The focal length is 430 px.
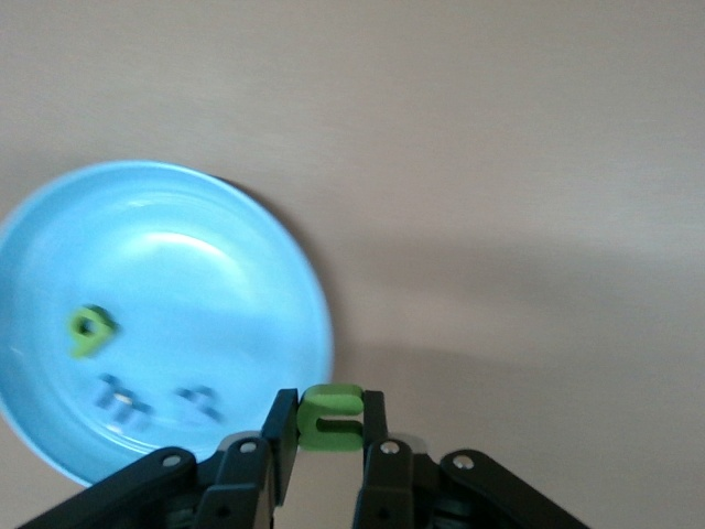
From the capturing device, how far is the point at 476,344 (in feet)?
0.842

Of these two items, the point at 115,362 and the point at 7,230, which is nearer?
the point at 7,230

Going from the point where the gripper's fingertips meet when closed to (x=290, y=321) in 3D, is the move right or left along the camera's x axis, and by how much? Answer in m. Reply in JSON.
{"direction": "left", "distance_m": 0.028}

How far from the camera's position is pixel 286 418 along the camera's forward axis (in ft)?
0.455

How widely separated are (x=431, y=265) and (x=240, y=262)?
0.365 ft

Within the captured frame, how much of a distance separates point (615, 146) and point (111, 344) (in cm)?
31.7

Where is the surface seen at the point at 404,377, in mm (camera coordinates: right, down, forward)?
(30, 66, 261)

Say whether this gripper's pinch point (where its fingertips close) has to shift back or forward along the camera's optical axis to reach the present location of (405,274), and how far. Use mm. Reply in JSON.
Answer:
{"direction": "forward", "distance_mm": 88}

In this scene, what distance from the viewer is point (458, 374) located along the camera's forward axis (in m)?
0.260

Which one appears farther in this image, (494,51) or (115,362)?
(115,362)

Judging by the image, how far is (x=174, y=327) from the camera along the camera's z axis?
0.840 feet

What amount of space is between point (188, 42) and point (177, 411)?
218 mm

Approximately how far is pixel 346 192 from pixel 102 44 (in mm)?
160

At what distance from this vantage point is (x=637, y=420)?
26.1 centimetres

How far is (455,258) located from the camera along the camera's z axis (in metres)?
0.250

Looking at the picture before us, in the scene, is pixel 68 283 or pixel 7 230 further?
pixel 68 283

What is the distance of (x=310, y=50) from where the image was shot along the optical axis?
0.773ft

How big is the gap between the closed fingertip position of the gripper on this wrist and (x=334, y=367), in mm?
97

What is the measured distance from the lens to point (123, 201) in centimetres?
24.1

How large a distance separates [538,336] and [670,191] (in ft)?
0.363

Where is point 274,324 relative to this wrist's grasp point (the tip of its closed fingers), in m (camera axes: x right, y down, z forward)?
(-0.038, -0.029, 0.089)

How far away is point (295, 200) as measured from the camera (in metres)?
0.248

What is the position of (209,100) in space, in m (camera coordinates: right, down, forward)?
(-0.083, -0.096, 0.241)

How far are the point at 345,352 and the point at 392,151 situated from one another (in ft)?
0.399

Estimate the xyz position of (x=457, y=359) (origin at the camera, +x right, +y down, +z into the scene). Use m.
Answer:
(0.062, 0.055, 0.258)
